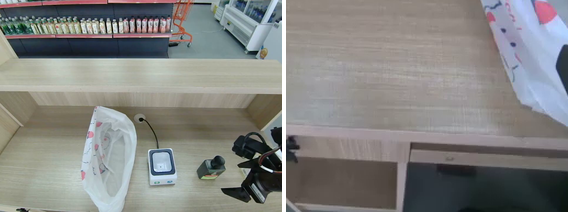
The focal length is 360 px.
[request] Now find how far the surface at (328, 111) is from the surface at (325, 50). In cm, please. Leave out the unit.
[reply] 7.6
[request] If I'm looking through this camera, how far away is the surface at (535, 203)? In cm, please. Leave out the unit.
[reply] 99.4
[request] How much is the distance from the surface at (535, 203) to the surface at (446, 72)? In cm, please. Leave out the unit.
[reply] 71.0
